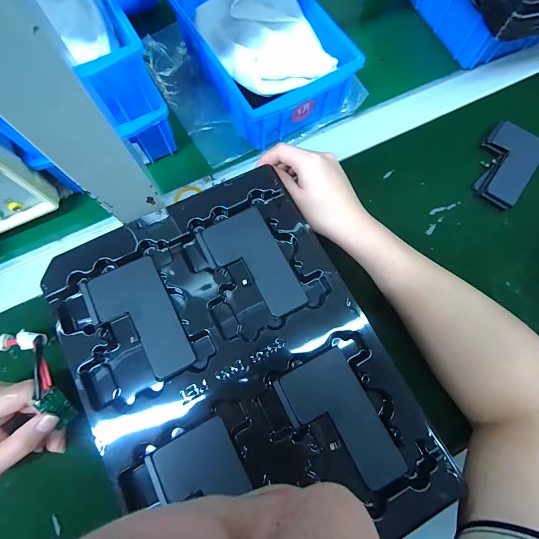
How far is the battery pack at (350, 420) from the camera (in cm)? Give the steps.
Opposite edges: (304, 363), (378, 491)
Actual size ≈ 10.7 cm
Size in pixels = √((378 − 304)² + (491 − 363)²) = 148 px
Focal length ≈ 300 px
Depth = focal length × actual size / size in pixels = 300 × 10.7 / 148 = 21.7 cm
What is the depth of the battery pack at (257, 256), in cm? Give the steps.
Opposite edges: (225, 219), (281, 316)
Actual size ≈ 9.3 cm
Size in pixels = √((281 − 225)² + (316 − 219)²) = 112 px
Depth = focal length × actual size / size in pixels = 300 × 9.3 / 112 = 24.9 cm
